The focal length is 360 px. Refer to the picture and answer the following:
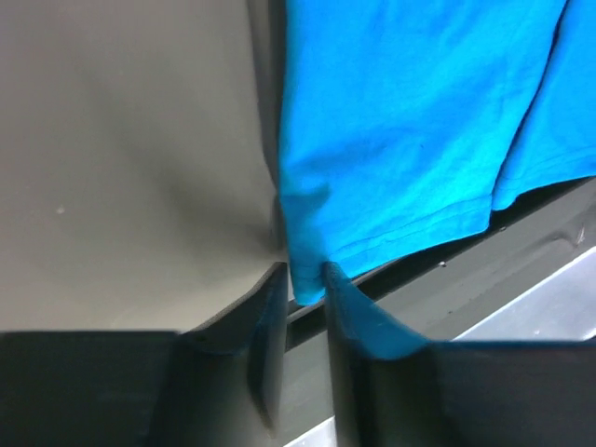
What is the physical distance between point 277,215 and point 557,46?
0.456ft

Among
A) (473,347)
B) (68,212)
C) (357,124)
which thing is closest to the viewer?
(473,347)

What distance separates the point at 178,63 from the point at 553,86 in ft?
0.55

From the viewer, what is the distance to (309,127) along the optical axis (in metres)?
0.12

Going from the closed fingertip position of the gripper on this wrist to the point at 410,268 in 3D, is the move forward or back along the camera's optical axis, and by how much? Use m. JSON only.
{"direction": "forward", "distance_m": 0.076}

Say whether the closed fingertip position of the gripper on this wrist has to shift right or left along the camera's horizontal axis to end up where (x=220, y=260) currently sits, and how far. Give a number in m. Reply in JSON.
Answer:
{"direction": "left", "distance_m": 0.033}

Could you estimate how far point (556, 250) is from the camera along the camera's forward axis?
0.32m

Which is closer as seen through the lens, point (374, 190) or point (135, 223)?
point (135, 223)

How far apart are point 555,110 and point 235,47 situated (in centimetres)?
16.3

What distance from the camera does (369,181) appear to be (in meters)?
0.15

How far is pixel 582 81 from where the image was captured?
0.571 feet

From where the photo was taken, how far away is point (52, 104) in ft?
0.28

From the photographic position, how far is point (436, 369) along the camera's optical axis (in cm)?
3.2

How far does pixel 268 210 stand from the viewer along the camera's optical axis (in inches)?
5.37

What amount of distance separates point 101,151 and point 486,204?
184 mm

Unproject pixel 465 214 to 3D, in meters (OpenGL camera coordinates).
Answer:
(0.086, 0.005, -0.193)

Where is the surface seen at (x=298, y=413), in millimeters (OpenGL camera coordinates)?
(-3, -134, -255)

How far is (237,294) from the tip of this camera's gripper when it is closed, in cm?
3.2

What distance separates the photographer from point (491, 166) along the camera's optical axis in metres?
0.18

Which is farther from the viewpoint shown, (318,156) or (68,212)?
(318,156)

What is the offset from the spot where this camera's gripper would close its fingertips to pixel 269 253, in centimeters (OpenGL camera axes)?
(-1.5, 0.7, -0.2)

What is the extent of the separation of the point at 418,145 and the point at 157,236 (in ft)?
0.35

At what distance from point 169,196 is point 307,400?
19.3 centimetres

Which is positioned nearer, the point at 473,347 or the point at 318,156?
the point at 473,347

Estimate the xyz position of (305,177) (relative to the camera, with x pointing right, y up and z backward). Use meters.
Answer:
(0.001, 0.017, -0.130)

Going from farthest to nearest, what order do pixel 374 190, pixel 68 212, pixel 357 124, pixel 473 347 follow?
pixel 374 190, pixel 357 124, pixel 68 212, pixel 473 347

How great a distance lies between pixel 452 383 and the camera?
31mm
